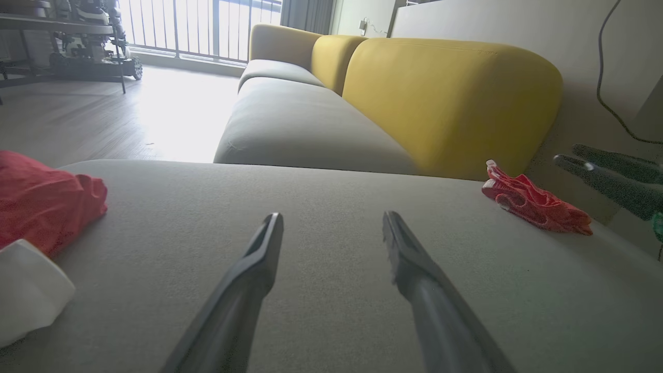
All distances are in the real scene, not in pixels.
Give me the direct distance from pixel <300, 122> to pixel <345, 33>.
~240 cm.
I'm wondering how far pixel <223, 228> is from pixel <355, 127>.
~66 cm.
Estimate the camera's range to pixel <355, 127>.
~85 cm.
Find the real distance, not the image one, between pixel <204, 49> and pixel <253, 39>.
~133 cm.
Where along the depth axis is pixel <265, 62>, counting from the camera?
~224 cm.
